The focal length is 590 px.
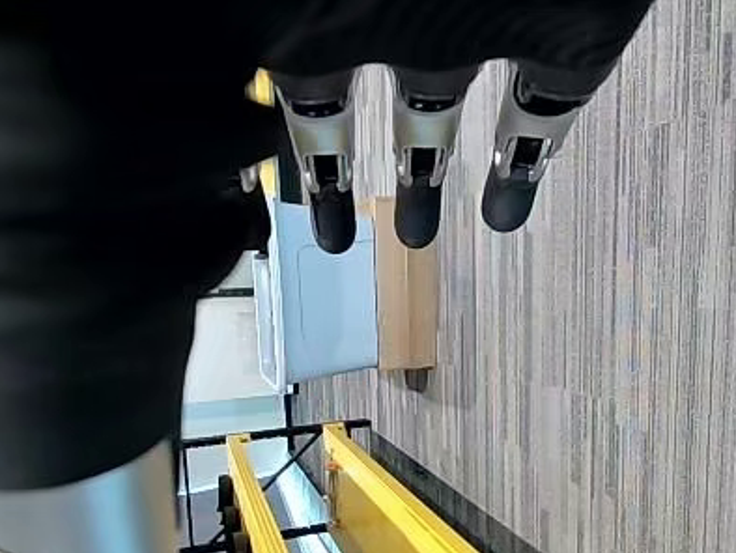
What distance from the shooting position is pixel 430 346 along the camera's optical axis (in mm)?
1425

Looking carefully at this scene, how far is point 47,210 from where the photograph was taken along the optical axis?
52 mm

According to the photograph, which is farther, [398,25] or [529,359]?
[529,359]

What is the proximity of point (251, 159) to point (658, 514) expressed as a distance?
0.877 m

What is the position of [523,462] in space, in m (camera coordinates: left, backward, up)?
(-0.290, -1.059, -0.345)

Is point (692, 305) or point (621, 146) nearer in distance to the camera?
point (692, 305)

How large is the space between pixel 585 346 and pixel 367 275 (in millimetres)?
616

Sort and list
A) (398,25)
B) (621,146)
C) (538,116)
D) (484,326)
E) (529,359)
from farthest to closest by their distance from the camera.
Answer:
1. (484,326)
2. (529,359)
3. (621,146)
4. (538,116)
5. (398,25)

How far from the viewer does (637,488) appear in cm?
79.9

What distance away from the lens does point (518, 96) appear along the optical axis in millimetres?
129

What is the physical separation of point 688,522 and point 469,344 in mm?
578

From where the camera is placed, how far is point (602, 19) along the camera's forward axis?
0.075 m

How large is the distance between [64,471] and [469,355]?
1.216 m

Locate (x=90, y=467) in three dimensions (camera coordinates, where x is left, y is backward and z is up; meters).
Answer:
(0.030, -0.062, -0.021)

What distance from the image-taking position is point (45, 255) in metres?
0.053

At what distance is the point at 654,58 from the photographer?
2.511 feet

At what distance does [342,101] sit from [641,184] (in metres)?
0.748

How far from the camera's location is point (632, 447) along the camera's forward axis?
81.0cm

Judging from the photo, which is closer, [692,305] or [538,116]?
[538,116]

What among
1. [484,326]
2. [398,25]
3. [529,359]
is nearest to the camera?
[398,25]

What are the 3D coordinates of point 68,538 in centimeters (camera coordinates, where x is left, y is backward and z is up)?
(3.3, -6.4, -2.9)

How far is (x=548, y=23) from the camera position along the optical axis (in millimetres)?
74

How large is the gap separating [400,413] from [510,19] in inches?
64.53
